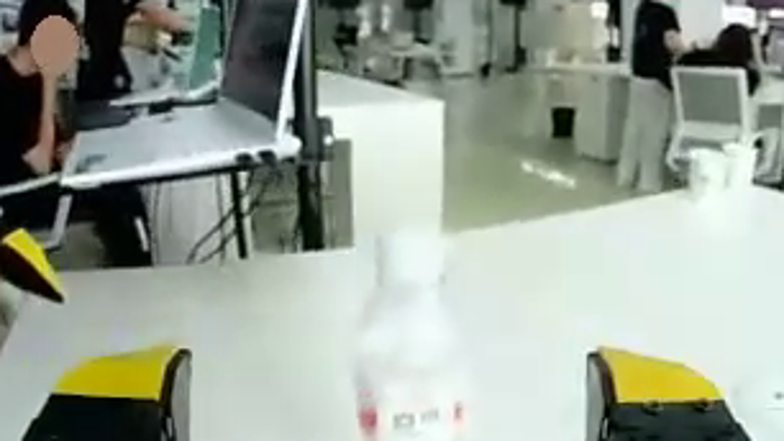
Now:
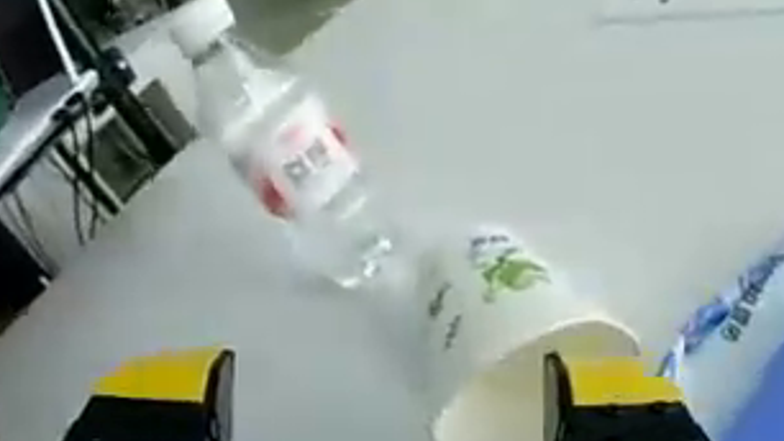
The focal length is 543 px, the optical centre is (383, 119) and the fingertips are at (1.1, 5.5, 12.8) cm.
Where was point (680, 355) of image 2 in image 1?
out of view
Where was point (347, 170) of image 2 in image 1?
[443, 440]
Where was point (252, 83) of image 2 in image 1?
[416, 335]
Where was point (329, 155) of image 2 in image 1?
[438, 424]
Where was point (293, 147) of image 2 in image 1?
[414, 405]
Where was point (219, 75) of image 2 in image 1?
[395, 304]
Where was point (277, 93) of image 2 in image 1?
[433, 358]
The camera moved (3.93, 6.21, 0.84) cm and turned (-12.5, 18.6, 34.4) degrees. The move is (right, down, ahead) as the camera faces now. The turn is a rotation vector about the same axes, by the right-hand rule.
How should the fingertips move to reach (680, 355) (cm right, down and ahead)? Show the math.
In image 1: out of view, so can't triangulate
Depth ~ 14.6 cm
Right of the camera ~ 9.7 cm
Down from the camera ~ 7.7 cm
From the fingertips = (right, down, depth) - fingertips = (9.7, 7.7, 14.6) - (1.1, 5.5, 12.8) = (8.6, 2.2, 1.8) cm
Is that point where the fingertips would close? no
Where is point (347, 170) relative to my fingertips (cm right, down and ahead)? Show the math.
In image 1: (443, 440)
Lens distortion: too large to triangulate
Depth ~ 27.1 cm
Right of the camera = (x - centre x) * depth / focal length = (347 - 383) * 27.1 / 543 = -1.8 cm
Down from the camera = (y - centre y) * depth / focal length = (170 - 119) * 27.1 / 543 = 2.5 cm
From the fingertips = (right, down, depth) - fingertips = (-1.8, 2.5, 27.1) - (1.1, 5.5, 12.8) = (-2.9, -3.0, 14.3) cm
Is that point where the fingertips would close? no
